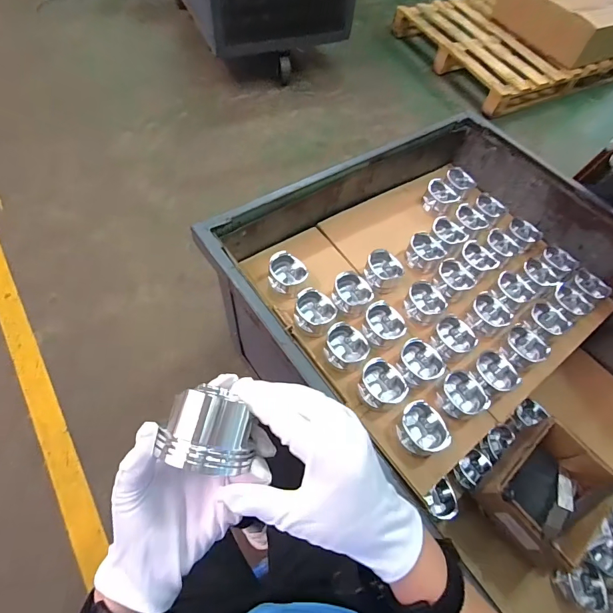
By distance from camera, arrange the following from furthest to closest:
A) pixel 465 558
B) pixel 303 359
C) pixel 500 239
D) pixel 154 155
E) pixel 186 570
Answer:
pixel 154 155
pixel 500 239
pixel 465 558
pixel 303 359
pixel 186 570

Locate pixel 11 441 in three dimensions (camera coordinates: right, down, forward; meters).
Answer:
(-0.866, 0.396, 1.091)

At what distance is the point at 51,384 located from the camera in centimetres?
116.1

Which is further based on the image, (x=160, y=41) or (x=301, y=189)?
(x=160, y=41)

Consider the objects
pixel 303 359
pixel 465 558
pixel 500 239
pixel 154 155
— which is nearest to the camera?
pixel 303 359

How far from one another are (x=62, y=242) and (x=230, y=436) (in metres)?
1.469

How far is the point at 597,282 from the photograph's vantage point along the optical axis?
2.539ft

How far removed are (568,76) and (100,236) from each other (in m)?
2.419

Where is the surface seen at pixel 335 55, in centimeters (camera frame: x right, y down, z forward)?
(15.8, -136.7, 202.5)

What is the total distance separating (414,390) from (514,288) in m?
0.314

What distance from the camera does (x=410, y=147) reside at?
0.832 m

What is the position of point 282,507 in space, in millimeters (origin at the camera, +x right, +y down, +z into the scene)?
(-17, 138, 255)

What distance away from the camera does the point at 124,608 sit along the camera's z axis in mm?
277

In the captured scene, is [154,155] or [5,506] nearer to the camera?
[5,506]

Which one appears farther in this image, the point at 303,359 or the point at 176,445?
the point at 303,359

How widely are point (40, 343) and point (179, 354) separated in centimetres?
43.6

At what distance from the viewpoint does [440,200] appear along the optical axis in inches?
34.60

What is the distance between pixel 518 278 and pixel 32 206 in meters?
1.716

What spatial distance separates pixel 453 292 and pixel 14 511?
1329 millimetres

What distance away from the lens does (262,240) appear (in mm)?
749

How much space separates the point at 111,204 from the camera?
58.49 inches

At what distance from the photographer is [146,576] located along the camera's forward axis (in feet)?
0.913

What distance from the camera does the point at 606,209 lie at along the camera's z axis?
0.775 m
